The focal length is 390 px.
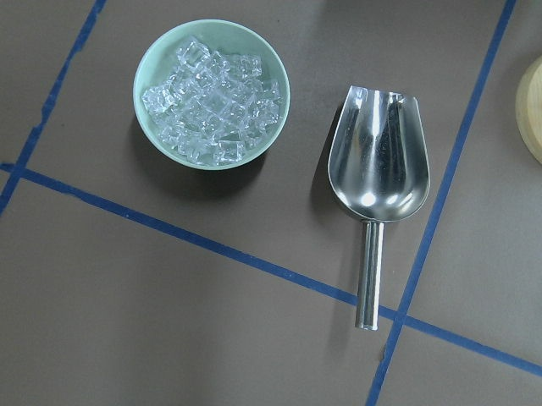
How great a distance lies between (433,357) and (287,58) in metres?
0.340

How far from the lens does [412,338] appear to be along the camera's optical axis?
15.45 inches

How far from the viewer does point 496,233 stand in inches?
16.16

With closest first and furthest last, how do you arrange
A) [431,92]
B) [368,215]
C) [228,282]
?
[368,215] → [228,282] → [431,92]

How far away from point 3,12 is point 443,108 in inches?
18.18

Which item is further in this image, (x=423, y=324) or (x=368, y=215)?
(x=423, y=324)

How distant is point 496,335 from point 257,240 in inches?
10.38

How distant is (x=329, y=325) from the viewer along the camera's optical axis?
38.7 cm

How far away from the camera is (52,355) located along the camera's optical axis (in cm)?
36.3

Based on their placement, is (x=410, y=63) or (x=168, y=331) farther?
(x=410, y=63)

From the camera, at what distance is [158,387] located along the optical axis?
36.8 centimetres

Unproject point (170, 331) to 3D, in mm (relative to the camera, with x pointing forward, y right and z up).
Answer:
(373, -97, -124)

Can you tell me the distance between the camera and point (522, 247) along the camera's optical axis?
1.350 ft

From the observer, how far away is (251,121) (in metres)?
0.362

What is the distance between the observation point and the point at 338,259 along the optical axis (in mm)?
394

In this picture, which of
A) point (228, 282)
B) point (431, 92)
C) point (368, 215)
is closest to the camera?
point (368, 215)

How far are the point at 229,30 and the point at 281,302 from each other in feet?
0.854

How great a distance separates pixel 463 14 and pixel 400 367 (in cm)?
38.4

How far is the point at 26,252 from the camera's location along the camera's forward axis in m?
0.369

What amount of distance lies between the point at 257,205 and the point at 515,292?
0.926 feet

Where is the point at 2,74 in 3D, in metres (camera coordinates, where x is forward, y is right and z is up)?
(0.383, -0.266, 0.126)

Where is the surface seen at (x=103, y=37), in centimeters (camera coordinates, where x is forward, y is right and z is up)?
(39.5, -17.0, 16.6)
